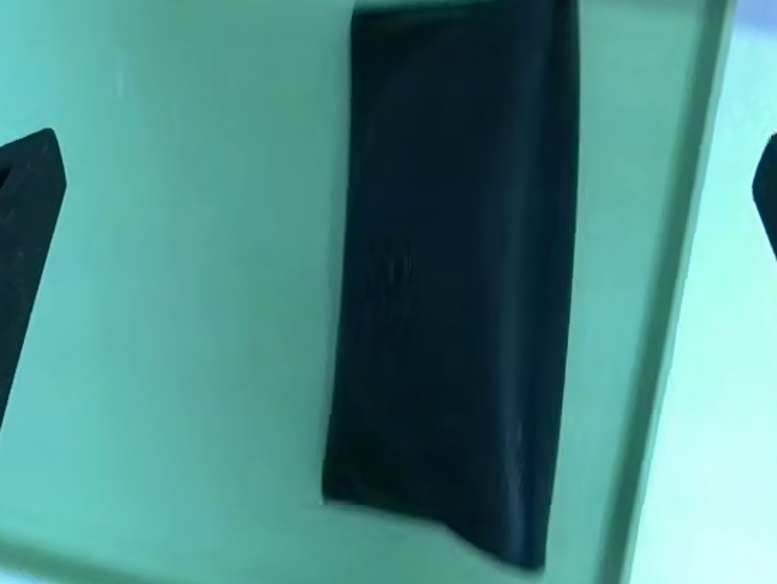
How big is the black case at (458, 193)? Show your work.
True size ≈ 15.3 cm
Endpoints: (438, 522), (471, 1)
Apparent size = √((471 - 438)² + (522 - 1)²) = 522 px
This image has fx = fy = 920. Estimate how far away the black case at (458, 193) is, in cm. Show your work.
Depth = focal length · true size / apparent size = 920 · 15.3 / 522 = 27.0 cm
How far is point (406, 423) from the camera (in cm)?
27.0
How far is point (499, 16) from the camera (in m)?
0.27
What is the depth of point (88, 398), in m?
0.32
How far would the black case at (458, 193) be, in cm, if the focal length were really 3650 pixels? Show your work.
Depth = focal length · true size / apparent size = 3650 · 15.3 / 522 = 107.0 cm
